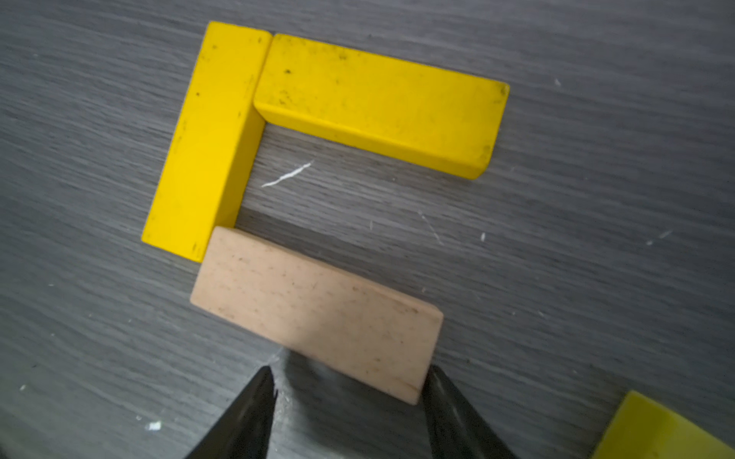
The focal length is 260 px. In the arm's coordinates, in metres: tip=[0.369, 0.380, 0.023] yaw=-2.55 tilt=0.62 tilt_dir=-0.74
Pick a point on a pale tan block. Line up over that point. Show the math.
Pale tan block: at (318, 309)
Spot straight below the gripper: (356, 378)
Gap right in the picture ≈ -0.013 m
Gap up in the picture ≈ 0.024 m
Picture right, in the arm's axes = (cos(yaw), sin(yaw)) = (cos(-2.55), sin(-2.55)) = (-0.830, -0.558)
Picture up, in the arm's axes = (-sin(yaw), cos(yaw)) = (0.558, -0.830)
Move = gap right × picture right + gap up × picture up = -0.013 × (-0.830, -0.558) + 0.024 × (0.558, -0.830) = (0.024, -0.013) m
Target = tip + move = (0.369, 0.380) + (0.024, -0.013) = (0.393, 0.367) m
Length of the move = √(0.024² + (-0.013)²) = 0.027 m
Lined up to begin with (within 0.02 m)? 0.027 ≥ 0.02, so no
